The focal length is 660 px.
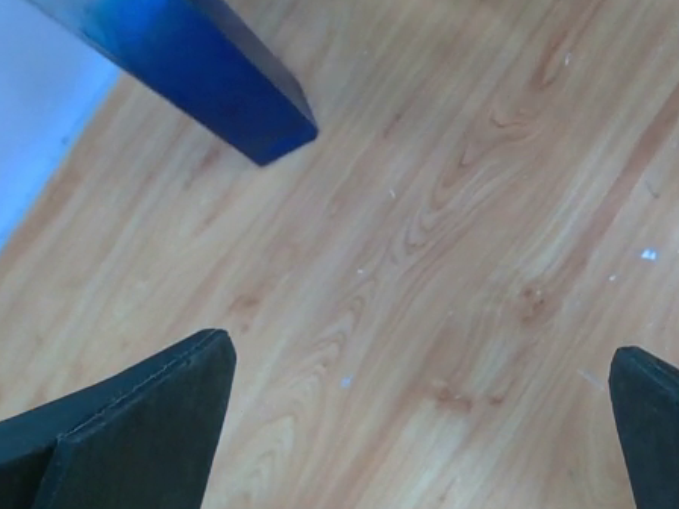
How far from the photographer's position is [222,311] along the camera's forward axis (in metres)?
0.537

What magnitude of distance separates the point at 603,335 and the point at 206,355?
1.155 feet

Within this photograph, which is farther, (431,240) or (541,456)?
(431,240)

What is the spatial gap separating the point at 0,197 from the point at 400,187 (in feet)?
1.241

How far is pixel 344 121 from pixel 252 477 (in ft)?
0.935

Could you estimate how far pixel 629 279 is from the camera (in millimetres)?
424

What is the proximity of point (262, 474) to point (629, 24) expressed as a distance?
1.413ft

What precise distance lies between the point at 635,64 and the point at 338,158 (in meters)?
0.235

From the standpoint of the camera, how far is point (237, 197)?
1.822 ft

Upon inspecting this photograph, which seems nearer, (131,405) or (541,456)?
(131,405)

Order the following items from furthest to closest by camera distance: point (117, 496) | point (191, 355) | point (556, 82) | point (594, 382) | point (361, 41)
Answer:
point (361, 41), point (556, 82), point (594, 382), point (191, 355), point (117, 496)

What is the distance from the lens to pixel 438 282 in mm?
475

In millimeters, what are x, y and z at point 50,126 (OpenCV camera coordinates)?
(-261, -117, 637)

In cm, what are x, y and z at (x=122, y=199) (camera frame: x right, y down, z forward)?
(-18.7, -4.8, 59.8)

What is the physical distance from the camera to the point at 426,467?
1.472 ft

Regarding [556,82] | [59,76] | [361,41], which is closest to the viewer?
[556,82]

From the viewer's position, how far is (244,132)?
0.496 m

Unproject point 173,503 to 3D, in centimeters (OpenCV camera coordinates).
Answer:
(-3.0, 4.6, 12.2)

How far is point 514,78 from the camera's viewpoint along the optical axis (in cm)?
48.8

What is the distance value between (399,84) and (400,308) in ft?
0.591

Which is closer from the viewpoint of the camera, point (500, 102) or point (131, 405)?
point (131, 405)

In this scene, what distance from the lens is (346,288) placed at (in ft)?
1.644

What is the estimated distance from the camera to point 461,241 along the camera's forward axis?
47.5cm
